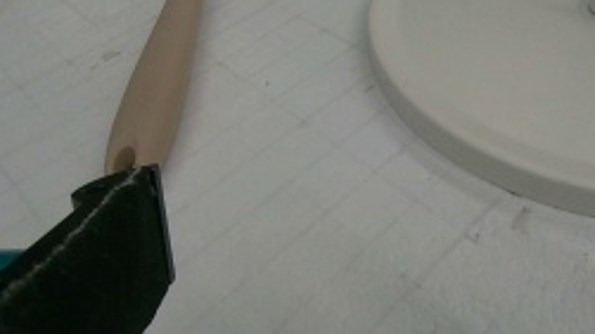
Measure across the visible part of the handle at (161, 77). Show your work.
True size: about 2.0 cm
Opposite edges: (136, 69), (186, 85)
Size in pixels = sqrt((186 - 136)^2 + (85 - 69)^2) = 52 px
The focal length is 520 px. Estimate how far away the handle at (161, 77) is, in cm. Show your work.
Distance from the camera = focal length * true size / size in pixels = 520 * 2.0 / 52 = 20.0 cm
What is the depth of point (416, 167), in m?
0.184
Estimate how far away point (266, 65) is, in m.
0.229
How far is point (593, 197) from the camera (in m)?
0.160
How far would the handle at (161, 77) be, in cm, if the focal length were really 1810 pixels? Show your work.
Distance from the camera = focal length * true size / size in pixels = 1810 * 2.0 / 52 = 69.6 cm
